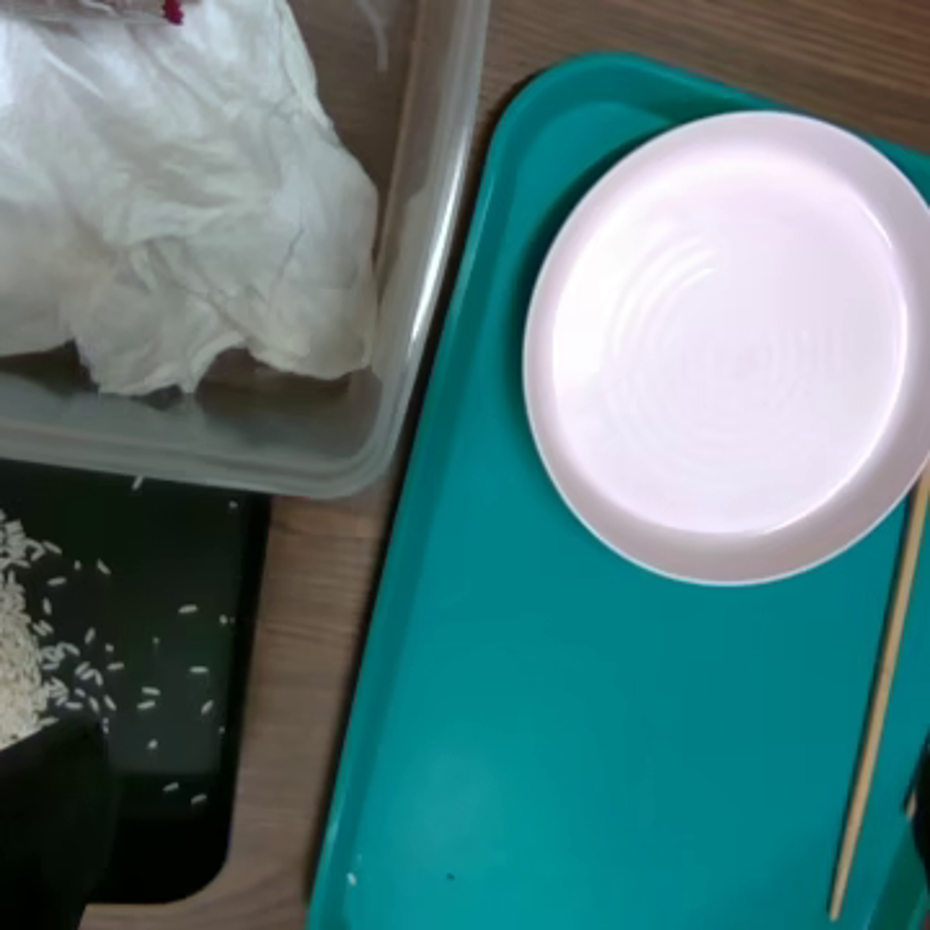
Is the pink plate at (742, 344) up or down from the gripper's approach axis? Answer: down
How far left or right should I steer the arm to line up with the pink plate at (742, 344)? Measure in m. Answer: right: 0.092 metres
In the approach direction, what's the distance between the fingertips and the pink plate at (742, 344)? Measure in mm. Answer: 262 millimetres
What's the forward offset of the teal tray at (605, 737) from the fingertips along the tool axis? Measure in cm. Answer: 21.6 centimetres
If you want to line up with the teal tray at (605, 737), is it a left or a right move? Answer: right
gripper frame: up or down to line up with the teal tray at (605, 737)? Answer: down
